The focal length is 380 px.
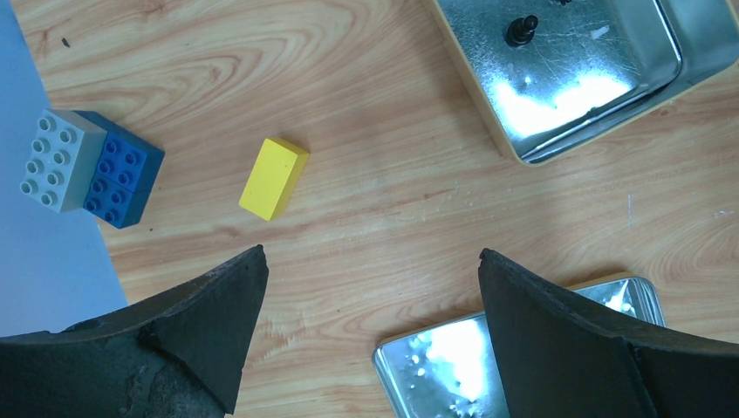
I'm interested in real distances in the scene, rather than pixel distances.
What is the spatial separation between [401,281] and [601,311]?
19.1cm

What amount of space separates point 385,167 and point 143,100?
18.5cm

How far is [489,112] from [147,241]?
0.273 metres

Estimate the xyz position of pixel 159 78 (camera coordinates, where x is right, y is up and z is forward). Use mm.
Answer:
(-152, 94, 273)

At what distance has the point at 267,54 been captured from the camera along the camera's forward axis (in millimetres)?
257

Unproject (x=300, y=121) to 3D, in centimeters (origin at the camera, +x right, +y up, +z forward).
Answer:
(-4.8, 6.0, 26.3)

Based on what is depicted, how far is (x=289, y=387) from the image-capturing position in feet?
1.006

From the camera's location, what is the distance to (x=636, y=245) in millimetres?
241

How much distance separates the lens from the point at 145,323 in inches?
2.95

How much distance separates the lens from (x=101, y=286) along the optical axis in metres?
0.310

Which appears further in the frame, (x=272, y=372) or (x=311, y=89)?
(x=272, y=372)

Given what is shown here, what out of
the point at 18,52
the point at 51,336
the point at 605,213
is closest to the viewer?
the point at 51,336

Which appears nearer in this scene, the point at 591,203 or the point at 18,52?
the point at 591,203

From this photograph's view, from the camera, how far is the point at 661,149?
228 millimetres

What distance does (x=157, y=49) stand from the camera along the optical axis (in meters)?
0.269

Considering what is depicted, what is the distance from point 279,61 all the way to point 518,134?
166 mm

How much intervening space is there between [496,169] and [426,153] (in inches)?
1.85

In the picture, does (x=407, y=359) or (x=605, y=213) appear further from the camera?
(x=407, y=359)

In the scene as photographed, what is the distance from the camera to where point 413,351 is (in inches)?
10.91

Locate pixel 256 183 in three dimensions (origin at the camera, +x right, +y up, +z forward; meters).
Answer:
(-0.074, 0.017, 0.250)

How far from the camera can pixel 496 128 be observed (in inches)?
8.27

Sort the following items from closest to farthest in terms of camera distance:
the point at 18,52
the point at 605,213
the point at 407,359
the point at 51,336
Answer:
the point at 51,336, the point at 605,213, the point at 407,359, the point at 18,52

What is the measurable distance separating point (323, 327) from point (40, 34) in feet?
0.993
